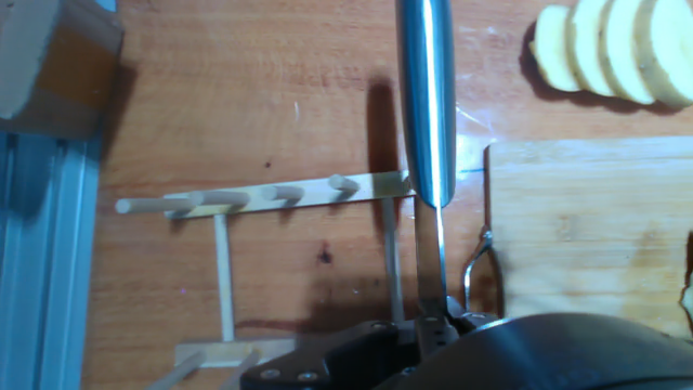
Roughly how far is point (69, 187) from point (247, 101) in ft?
0.54

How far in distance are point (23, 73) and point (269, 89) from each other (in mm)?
170

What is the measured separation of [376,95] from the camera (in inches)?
15.27

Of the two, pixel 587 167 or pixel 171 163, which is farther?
pixel 171 163

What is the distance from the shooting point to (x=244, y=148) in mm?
395

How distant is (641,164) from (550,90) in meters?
0.08

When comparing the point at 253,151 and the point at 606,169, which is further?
the point at 253,151

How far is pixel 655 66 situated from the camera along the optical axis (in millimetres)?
335

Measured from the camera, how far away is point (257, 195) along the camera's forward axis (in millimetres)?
384

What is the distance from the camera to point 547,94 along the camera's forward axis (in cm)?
37.7

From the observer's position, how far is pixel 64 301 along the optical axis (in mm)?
403

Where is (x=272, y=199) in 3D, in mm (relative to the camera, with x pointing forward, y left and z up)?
(381, 63, -2)

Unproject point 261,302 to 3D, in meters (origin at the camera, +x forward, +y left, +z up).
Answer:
(0.389, 0.073, -0.084)

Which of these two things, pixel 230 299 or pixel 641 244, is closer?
pixel 641 244

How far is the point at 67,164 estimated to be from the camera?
407 mm

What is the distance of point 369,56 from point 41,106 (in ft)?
0.78

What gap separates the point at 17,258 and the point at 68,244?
4.7cm

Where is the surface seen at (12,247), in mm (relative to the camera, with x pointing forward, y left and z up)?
(409, 284, -42)

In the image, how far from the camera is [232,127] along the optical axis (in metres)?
0.40

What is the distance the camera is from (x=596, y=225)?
35.5 cm

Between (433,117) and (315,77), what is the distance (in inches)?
8.93
